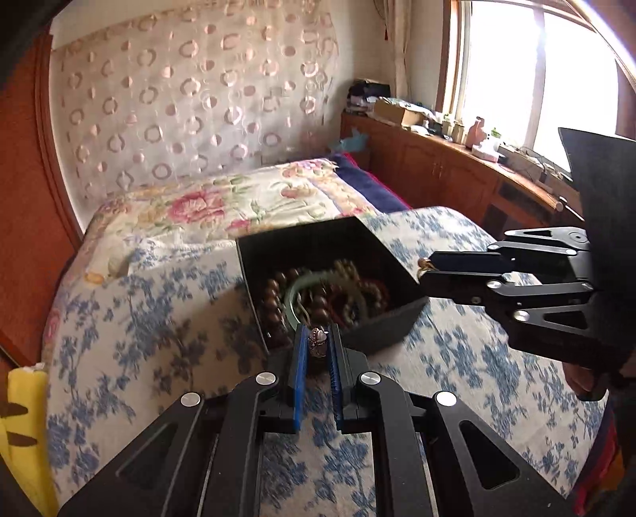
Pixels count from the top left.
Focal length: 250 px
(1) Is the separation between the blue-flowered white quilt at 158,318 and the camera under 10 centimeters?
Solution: no
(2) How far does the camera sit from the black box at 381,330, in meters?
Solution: 0.173 meters
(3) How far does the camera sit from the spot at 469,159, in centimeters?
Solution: 105.8 centimeters
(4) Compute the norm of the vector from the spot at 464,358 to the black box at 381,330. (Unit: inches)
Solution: 4.1 inches
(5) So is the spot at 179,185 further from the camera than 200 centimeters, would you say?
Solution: no
